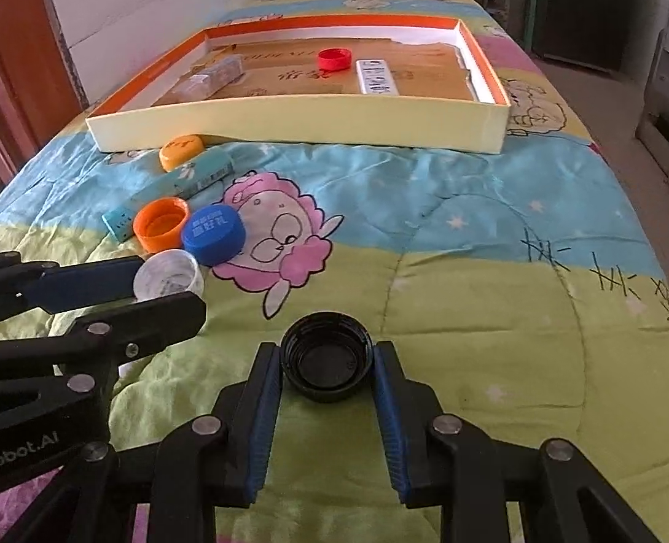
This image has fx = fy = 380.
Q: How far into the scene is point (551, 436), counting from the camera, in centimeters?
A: 10.5cm
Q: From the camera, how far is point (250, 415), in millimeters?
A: 85mm
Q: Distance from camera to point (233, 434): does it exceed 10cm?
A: no
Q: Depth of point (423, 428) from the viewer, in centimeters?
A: 8.1cm
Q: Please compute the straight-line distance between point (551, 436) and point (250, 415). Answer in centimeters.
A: 9.9cm
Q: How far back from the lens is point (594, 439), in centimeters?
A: 10.1cm
